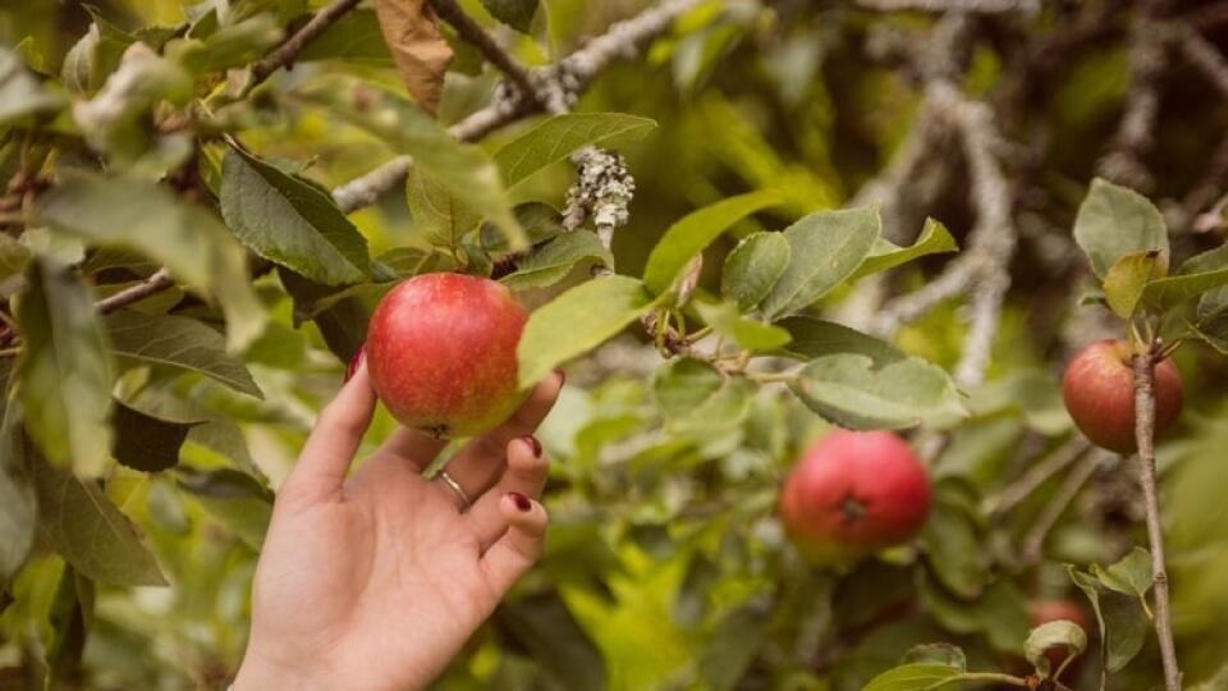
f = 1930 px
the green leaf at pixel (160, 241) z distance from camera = 55.8 cm
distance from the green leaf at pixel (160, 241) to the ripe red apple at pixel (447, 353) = 17.5 cm
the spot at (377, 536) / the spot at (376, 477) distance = 2.8 cm
